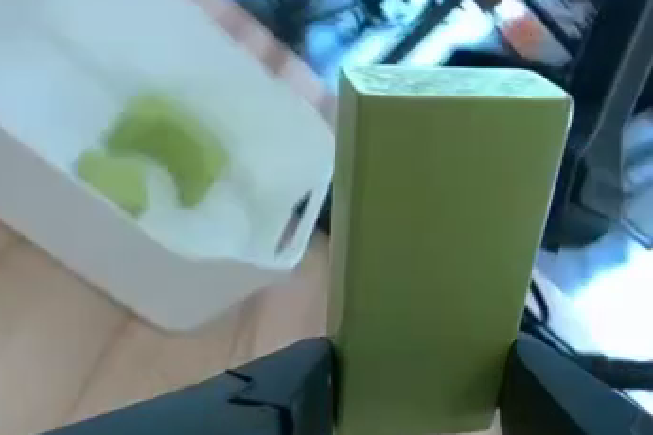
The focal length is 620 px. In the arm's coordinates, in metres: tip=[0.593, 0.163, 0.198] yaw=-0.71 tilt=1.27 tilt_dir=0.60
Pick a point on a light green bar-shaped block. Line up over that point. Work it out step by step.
Light green bar-shaped block: pixel (441, 250)
Where the gripper would land: (412, 368)
Error right in the image ≈ -0.016 m (measured in the arm's xy plane; from this camera angle, the point appears right of the landing spot)
Error up in the image ≈ -0.001 m
Image right, in the arm's axes = (cos(yaw), sin(yaw)) = (cos(-0.71), sin(-0.71)) = (0.758, -0.652)
Image up, in the arm's axes = (-sin(yaw), cos(yaw)) = (0.652, 0.758)
Move = error right · image right + error up · image up = -0.016 · (0.758, -0.652) + (-0.001) · (0.652, 0.758) = (-0.013, 0.010) m
New position = tip + move = (0.593, 0.163) + (-0.013, 0.010) = (0.580, 0.173) m
Length of the move = √((-0.013)² + 0.010²) = 0.016 m
Lined up before the move (within 0.02 m)? 0.016 < 0.02, so yes
